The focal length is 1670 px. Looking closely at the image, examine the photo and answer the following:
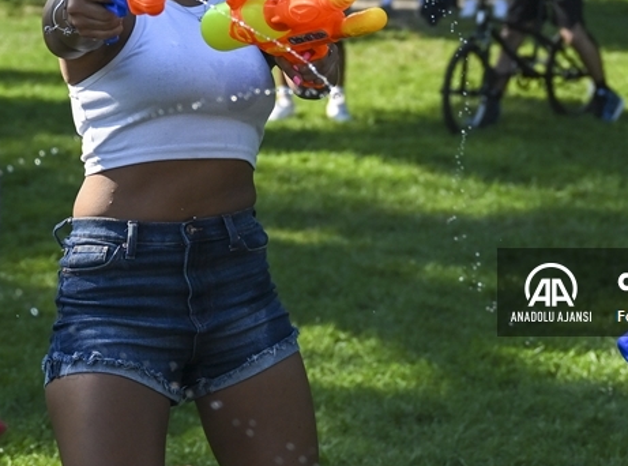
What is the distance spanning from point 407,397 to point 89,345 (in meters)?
2.83

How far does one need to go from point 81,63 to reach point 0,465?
2.37 meters

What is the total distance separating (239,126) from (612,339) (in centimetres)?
349

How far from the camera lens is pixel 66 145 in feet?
33.5

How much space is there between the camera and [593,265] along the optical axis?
25.8 ft

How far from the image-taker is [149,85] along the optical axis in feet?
11.8

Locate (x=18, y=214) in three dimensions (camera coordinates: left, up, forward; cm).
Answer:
(153, 10, 876)

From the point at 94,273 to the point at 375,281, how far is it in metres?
4.10

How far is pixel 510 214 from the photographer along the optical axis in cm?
866

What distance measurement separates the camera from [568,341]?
22.2 ft

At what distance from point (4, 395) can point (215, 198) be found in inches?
113

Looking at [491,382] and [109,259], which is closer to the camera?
[109,259]

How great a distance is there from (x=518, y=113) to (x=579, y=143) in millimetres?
1100

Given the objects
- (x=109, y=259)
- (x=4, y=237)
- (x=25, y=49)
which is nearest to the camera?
(x=109, y=259)

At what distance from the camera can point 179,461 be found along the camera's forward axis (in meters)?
5.72

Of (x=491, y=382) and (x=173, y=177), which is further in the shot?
(x=491, y=382)

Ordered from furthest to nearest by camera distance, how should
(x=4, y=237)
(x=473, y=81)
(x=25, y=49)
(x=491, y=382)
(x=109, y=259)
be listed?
(x=25, y=49) > (x=473, y=81) > (x=4, y=237) > (x=491, y=382) > (x=109, y=259)

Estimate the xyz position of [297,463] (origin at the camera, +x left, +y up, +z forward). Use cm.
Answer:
(3, -49, 363)

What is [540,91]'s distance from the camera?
1187 cm

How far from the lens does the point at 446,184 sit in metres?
9.27

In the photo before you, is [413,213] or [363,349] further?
[413,213]

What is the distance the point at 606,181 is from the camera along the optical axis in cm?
929

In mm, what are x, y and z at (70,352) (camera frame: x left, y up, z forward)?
(508, -247, 3544)
